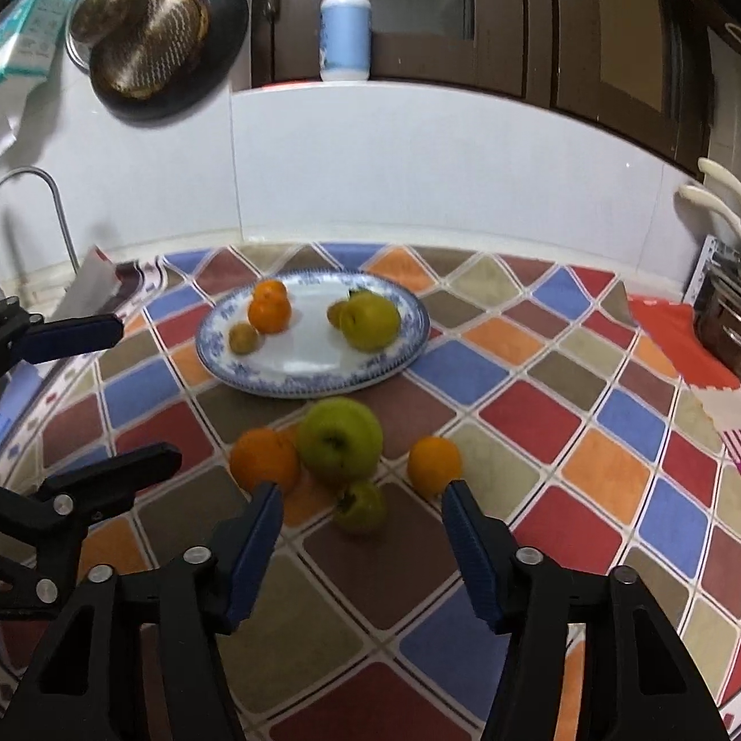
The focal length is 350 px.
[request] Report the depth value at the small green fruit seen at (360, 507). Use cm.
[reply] 17.1
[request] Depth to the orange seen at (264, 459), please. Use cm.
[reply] 18.1
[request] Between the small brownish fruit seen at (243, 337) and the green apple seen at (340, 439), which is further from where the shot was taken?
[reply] small brownish fruit
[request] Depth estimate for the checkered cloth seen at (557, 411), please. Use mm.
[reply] 257
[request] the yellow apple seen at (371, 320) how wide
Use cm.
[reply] 5.0
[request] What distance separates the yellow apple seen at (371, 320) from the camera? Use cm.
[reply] 27.7
